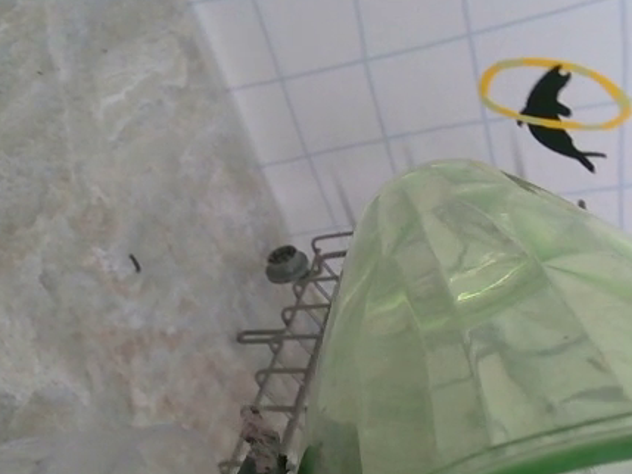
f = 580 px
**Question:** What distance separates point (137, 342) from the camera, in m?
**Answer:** 0.334 metres.

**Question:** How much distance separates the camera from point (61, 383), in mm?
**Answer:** 279 millimetres from the camera.

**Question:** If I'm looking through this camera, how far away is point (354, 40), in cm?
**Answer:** Its depth is about 45.0 centimetres.

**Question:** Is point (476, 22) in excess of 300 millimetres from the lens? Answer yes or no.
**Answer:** Yes

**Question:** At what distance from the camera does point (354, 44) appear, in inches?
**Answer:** Estimated at 17.8 inches.

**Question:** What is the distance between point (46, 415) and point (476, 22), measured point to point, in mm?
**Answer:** 374 millimetres

